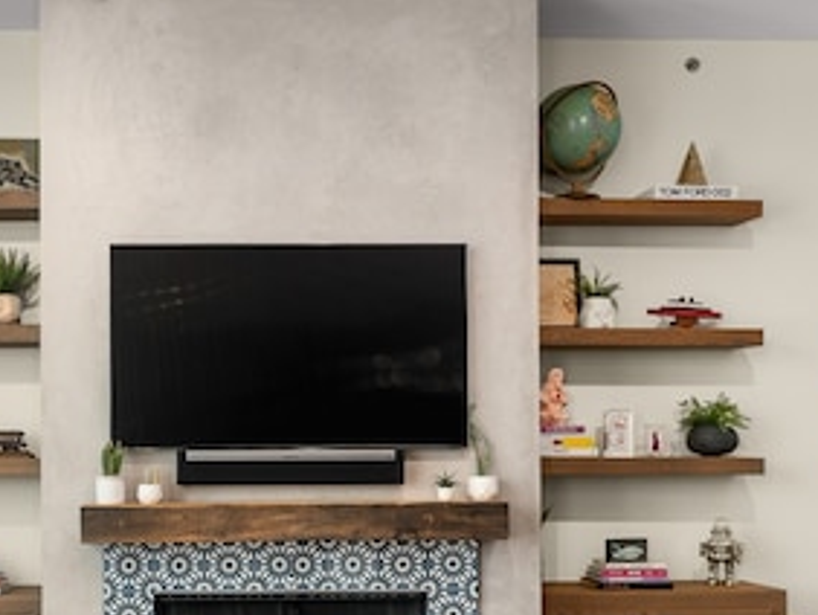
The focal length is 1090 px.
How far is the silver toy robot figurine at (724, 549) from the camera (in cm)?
474.6
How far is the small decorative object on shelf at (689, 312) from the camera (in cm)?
478.1
